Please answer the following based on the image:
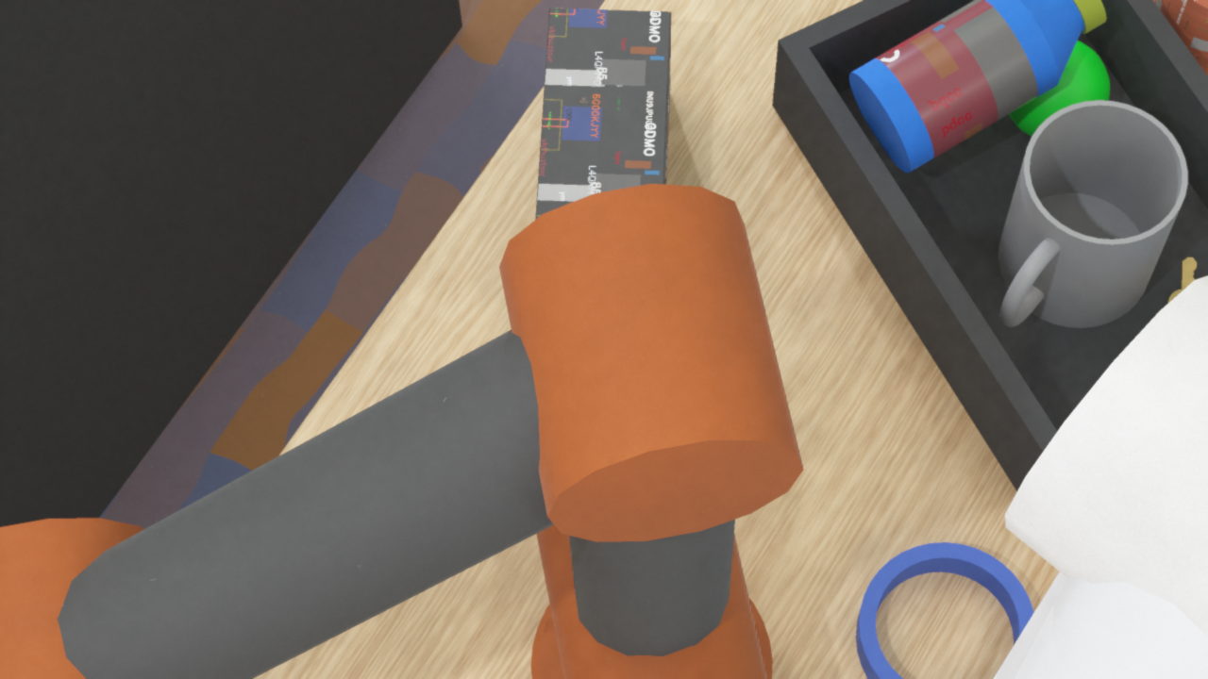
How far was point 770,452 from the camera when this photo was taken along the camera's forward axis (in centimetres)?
89.8

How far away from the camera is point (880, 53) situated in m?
1.45

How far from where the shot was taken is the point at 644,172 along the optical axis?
1.35 m

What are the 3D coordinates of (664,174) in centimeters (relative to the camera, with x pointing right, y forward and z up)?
(3.4, 136.4, 9.1)

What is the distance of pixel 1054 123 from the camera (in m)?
1.34

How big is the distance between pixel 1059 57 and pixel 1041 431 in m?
0.21

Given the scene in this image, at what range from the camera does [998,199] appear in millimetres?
1436

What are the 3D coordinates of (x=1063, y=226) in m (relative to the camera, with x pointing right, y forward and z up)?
(0.243, 1.309, 0.060)

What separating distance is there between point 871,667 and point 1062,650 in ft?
1.78

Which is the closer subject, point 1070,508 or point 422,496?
point 1070,508

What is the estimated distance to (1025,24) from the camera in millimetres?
1349

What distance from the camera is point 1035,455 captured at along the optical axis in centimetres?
130.9

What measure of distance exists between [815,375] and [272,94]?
0.67 meters

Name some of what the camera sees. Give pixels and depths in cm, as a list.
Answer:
- bottle (967, 73): 134.6 cm
- mug (1095, 195): 143.0 cm

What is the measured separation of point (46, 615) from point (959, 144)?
668mm

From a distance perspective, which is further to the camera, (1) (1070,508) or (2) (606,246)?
(2) (606,246)

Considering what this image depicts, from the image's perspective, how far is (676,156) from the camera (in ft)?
4.77

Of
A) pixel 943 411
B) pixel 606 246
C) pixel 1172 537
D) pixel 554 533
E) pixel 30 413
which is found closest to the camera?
pixel 1172 537
